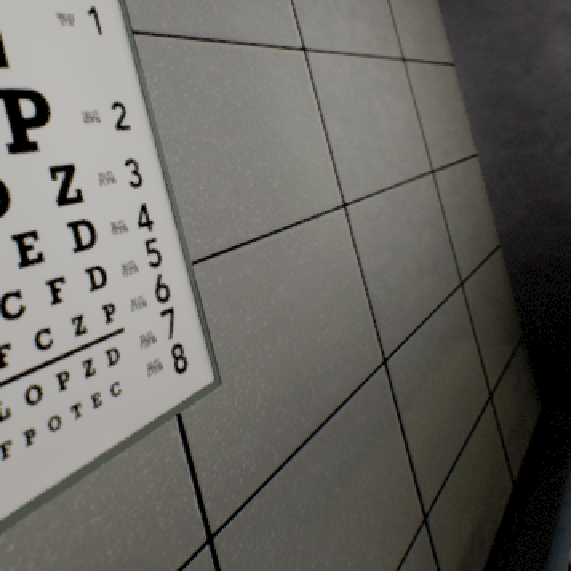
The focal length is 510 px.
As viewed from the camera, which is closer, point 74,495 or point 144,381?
point 74,495

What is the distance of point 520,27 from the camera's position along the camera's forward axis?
2.48 meters

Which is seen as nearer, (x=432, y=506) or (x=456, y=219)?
(x=432, y=506)

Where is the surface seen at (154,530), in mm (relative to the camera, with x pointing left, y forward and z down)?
(230, 922, 404)

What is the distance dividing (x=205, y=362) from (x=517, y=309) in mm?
2336

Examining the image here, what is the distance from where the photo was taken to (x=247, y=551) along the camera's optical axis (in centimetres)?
111

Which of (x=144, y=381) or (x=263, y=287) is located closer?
(x=144, y=381)

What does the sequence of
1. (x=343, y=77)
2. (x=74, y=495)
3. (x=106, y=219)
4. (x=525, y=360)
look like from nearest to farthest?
(x=74, y=495) < (x=106, y=219) < (x=343, y=77) < (x=525, y=360)

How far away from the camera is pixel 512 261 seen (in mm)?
2871

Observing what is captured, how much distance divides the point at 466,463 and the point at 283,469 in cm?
110

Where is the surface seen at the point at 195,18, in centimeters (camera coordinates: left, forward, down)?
(21, 109, -62)

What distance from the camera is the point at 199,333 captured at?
102 centimetres

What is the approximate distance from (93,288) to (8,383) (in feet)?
0.63

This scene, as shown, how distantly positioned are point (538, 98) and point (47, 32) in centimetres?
245

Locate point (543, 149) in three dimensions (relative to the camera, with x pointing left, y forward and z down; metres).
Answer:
(-1.23, 2.62, -0.69)

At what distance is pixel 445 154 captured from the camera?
7.81 ft

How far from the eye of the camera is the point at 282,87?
4.46ft

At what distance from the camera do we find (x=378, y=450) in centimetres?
158

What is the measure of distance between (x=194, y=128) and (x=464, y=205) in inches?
69.2

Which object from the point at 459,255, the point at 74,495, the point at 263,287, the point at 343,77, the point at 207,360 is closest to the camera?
the point at 74,495

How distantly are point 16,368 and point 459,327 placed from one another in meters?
1.85

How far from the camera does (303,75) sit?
4.78ft

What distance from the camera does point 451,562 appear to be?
1.88m
